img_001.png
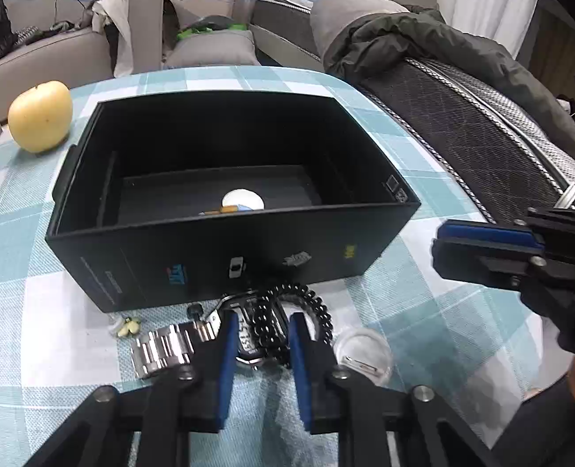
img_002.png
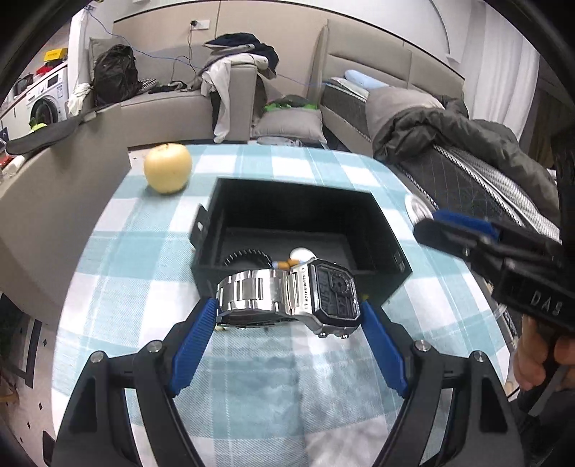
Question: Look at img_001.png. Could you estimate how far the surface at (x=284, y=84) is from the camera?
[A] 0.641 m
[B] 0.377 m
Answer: [B]

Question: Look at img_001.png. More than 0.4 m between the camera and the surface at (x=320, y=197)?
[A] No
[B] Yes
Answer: [A]

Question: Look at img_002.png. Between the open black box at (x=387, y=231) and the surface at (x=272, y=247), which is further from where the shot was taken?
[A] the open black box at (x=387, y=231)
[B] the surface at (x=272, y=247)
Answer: [B]

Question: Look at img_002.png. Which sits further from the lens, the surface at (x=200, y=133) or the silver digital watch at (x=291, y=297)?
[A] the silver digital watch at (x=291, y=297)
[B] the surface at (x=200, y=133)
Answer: [B]

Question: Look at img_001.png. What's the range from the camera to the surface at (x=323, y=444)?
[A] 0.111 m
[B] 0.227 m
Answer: [A]

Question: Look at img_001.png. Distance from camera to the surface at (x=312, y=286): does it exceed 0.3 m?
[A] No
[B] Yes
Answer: [A]

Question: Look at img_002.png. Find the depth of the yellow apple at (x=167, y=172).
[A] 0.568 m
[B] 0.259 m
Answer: [B]

